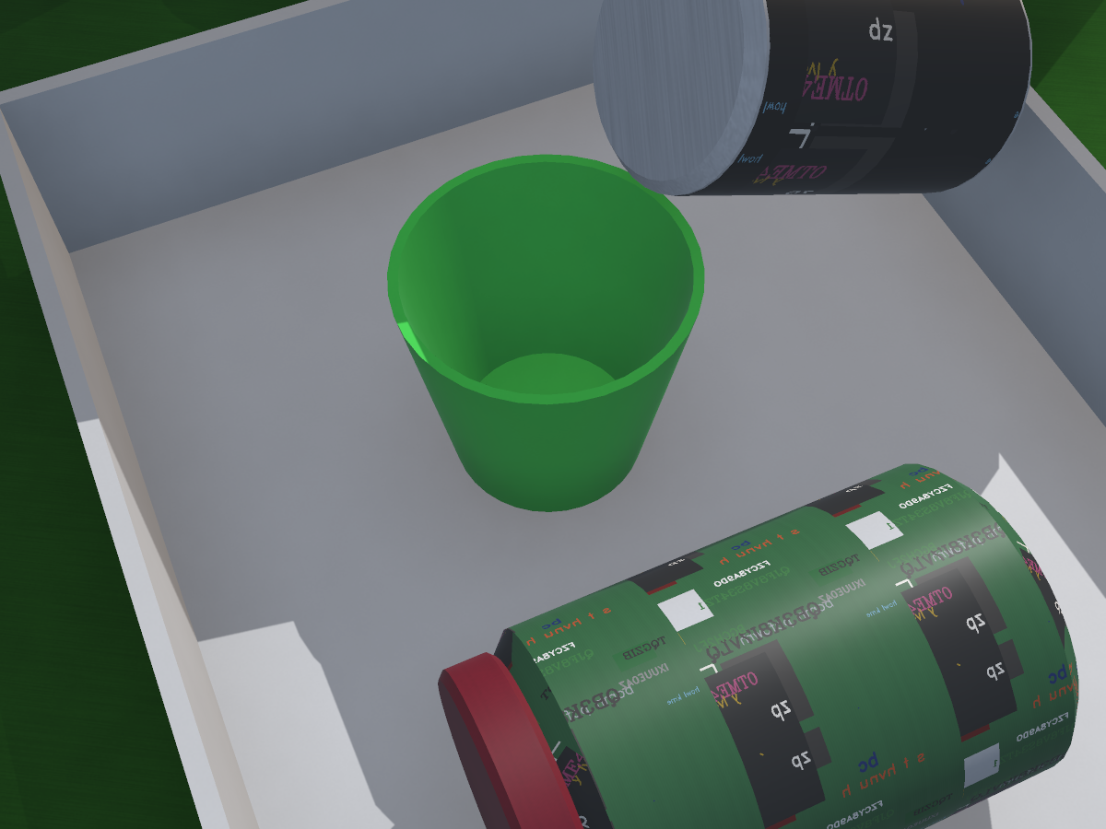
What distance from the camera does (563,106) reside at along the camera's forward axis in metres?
0.523

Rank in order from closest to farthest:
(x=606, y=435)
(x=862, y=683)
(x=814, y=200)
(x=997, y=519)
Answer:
(x=862, y=683), (x=997, y=519), (x=606, y=435), (x=814, y=200)

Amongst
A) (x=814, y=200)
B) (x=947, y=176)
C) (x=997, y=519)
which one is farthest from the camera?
(x=814, y=200)

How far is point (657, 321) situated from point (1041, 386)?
137 mm

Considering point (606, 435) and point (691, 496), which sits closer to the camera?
point (606, 435)

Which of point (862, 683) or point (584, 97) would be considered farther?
point (584, 97)

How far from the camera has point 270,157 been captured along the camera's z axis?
0.490 metres

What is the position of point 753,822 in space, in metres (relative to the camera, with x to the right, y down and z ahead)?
(0.044, 0.090, 0.304)

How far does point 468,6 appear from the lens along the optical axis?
18.65 inches

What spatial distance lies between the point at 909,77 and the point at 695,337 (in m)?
0.123

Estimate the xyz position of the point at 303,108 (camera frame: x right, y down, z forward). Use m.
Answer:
(-0.087, -0.107, 0.478)

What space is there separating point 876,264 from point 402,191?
6.76 inches

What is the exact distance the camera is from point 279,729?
15.41 inches

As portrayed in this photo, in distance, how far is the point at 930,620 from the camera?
0.317 m

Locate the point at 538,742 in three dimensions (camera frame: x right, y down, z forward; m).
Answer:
(-0.003, 0.073, 0.304)

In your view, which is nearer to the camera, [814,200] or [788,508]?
[788,508]

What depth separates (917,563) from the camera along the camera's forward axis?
0.324m

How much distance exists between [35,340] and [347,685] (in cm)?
17.2

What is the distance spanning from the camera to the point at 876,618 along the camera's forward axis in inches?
12.46

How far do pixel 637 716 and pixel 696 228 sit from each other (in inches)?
9.10

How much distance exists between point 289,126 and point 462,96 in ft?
0.215

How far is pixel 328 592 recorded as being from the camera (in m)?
0.414

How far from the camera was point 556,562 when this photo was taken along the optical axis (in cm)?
41.9
